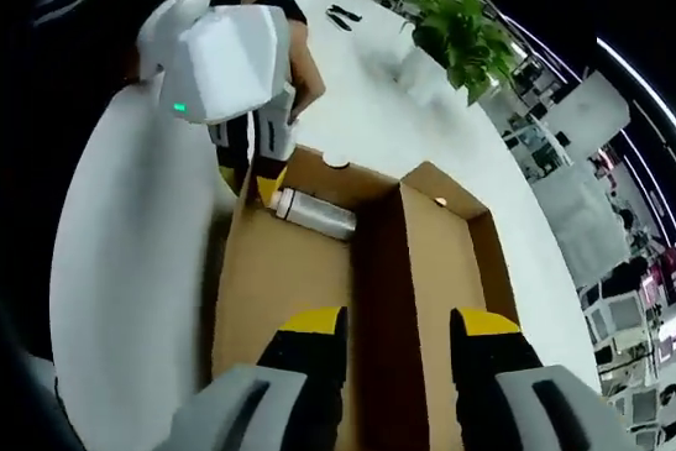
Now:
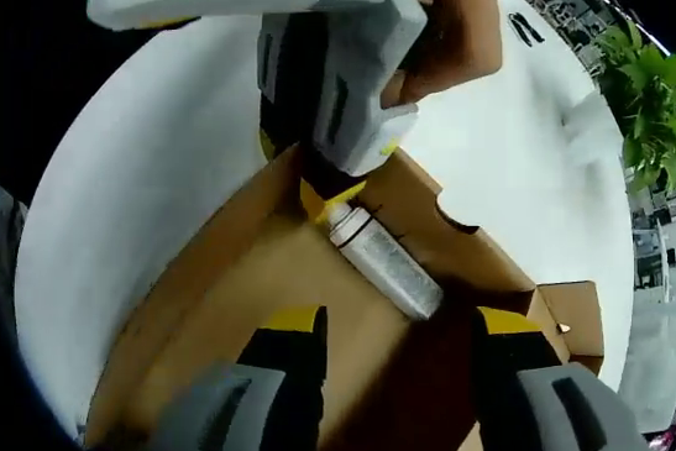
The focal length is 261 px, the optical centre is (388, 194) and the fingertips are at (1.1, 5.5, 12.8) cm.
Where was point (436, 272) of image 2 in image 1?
[343, 202]
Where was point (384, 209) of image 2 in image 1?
[299, 182]
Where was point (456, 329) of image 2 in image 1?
[380, 231]
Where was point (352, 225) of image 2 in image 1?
[286, 201]
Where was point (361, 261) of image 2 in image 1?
[301, 218]
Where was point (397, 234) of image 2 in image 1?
[311, 192]
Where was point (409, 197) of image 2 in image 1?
[309, 166]
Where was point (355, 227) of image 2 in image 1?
[288, 201]
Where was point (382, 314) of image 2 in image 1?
[328, 248]
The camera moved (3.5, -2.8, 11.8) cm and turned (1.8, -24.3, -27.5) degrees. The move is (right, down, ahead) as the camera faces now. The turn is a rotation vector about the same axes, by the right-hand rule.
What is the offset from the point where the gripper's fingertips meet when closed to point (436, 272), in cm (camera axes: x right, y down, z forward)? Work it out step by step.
Match in image 1: (343, 202)
Lens distortion: small
Corrected for the turn = (343, 202) rotated by (-1.8, 24.3, 27.5) degrees = (451, 215)
Shift in y = 215 - 272 = -57 px
Pixels from centre = 215 - 194 = 21 px
Depth = (focal length * move down - pixels from centre * move ahead) / shift = (261 * (-2.8) - 21 * 11.8) / (-57) = (-730.8 - 247.8) / (-57) = -978.6 / (-57) = 17.2 cm
Right of the camera ≈ 3.4 cm
Down from the camera ≈ 5.3 cm
From the fingertips = (right, down, depth) - fingertips = (3.4, 5.3, 17.2) - (1.1, 5.5, 12.8) = (2.3, -0.2, 4.4) cm
Would closing now pinch that exact spot? no
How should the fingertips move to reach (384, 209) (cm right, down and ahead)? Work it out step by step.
Match in image 1: (299, 182)
Lens distortion: too large to triangulate
Estimated depth ≈ 15.8 cm
Right of the camera = (x - centre x) * depth / focal length = (384 - 388) * 15.8 / 261 = -0.2 cm
Down from the camera = (y - centre y) * depth / focal length = (209 - 194) * 15.8 / 261 = 0.9 cm
From the fingertips = (right, down, depth) - fingertips = (-0.2, 0.9, 15.8) - (1.1, 5.5, 12.8) = (-1.3, -4.6, 3.0) cm
Would closing now pinch that exact spot? no
